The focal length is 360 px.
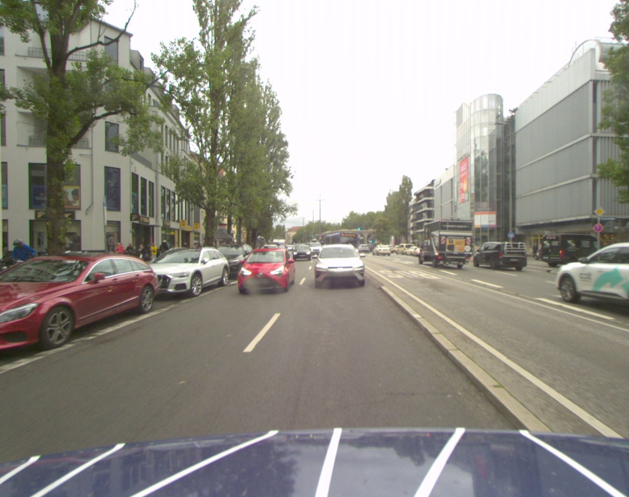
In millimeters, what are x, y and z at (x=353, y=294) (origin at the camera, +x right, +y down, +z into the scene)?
(1298, 1470, 11644)

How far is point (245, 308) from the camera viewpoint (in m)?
10.0

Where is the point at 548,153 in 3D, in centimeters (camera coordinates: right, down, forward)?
(2785, -1117, 4102)

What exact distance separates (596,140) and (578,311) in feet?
114

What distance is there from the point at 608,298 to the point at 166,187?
133 ft

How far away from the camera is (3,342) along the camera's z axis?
5.24m

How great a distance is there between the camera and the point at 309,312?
8892mm

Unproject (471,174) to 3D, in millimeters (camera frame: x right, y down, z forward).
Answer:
(24081, -11228, 53484)

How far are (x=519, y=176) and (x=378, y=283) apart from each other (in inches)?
1790

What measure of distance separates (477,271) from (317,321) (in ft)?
57.4

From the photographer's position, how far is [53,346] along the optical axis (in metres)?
5.91

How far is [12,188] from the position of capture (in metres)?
28.8

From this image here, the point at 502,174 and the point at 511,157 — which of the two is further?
the point at 502,174

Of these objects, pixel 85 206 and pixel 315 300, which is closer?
pixel 315 300

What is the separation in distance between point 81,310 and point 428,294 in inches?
341

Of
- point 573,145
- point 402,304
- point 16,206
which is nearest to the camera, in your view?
point 402,304

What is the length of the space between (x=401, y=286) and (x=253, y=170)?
72.1 ft

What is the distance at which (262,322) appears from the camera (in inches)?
318

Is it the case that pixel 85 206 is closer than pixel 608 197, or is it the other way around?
pixel 85 206

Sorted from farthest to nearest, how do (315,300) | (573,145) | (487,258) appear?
(573,145) → (487,258) → (315,300)

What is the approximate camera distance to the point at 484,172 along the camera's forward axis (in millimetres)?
50616

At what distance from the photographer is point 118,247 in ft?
97.0

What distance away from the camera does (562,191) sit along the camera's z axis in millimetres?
38355
